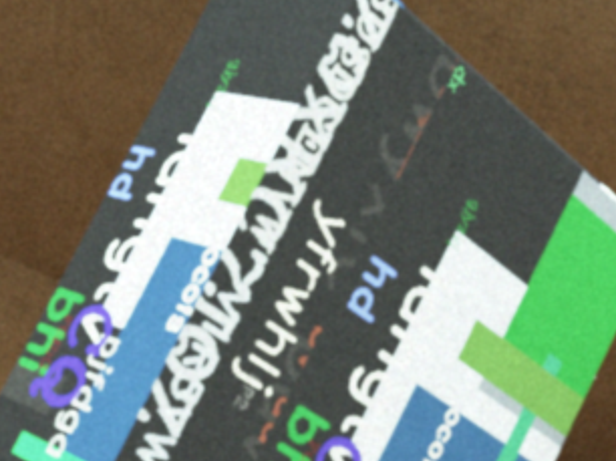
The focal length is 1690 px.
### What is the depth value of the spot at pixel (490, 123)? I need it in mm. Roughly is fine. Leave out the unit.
299

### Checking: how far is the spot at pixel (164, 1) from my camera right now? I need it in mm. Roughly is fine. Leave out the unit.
442

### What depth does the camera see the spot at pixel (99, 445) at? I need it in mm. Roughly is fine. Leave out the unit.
263

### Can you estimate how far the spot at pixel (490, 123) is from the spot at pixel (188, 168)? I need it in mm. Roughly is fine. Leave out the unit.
55

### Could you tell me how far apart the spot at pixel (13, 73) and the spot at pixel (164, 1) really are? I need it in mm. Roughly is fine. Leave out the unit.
69

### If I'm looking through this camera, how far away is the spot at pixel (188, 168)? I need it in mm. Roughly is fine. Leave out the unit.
283

